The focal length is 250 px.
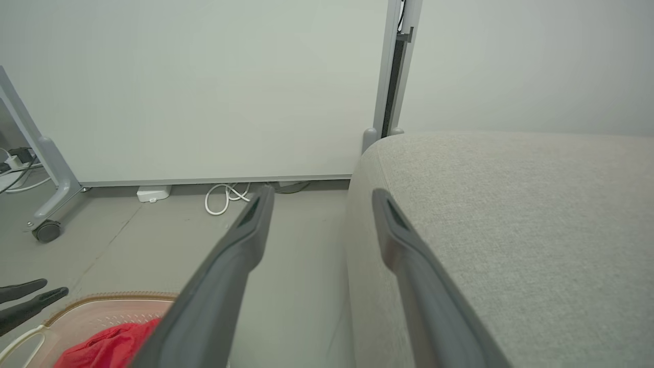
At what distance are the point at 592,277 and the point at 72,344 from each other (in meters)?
0.684

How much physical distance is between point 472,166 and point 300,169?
538 millimetres

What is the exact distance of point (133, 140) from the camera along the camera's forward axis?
70.1cm

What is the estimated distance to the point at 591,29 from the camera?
1.839ft

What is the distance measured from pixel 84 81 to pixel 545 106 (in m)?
1.238

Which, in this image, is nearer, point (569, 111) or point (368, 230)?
point (368, 230)

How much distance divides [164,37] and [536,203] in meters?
0.754

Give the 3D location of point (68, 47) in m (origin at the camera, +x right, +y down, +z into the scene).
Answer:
(-0.603, -0.320, 0.551)

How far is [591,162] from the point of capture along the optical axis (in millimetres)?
326

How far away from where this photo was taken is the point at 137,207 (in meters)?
0.793

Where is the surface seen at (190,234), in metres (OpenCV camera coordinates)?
(-0.380, 0.146, 0.702)

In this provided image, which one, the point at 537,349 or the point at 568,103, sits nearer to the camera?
the point at 537,349

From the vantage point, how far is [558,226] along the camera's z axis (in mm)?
232

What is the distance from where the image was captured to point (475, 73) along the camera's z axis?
2.073 ft

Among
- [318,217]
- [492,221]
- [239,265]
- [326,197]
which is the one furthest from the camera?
[326,197]

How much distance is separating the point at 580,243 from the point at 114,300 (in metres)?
0.615

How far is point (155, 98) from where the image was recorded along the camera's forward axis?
2.088 feet

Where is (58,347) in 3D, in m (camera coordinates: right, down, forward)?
(-0.419, 0.258, 0.362)

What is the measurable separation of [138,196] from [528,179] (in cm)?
99.9

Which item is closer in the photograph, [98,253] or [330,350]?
[330,350]

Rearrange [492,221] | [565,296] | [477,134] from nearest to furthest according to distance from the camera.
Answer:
[565,296] → [492,221] → [477,134]

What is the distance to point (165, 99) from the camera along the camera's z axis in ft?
2.098

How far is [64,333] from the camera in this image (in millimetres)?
369
